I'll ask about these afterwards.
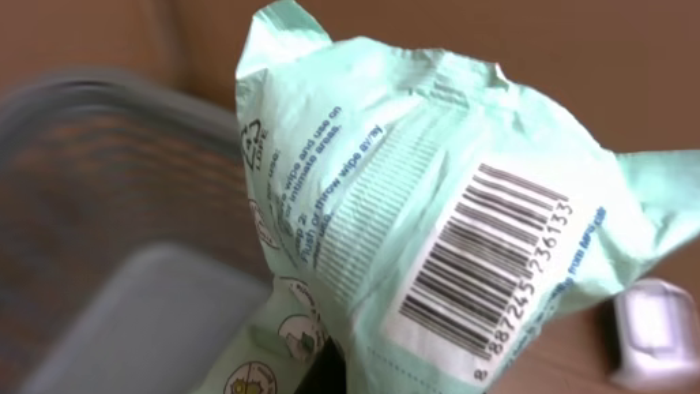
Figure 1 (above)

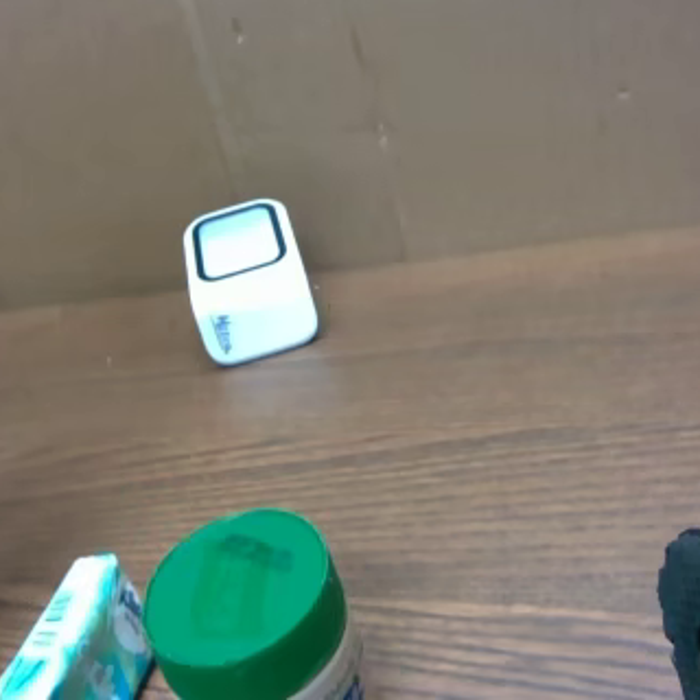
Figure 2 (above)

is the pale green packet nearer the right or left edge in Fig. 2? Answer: left
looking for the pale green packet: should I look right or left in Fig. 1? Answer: right
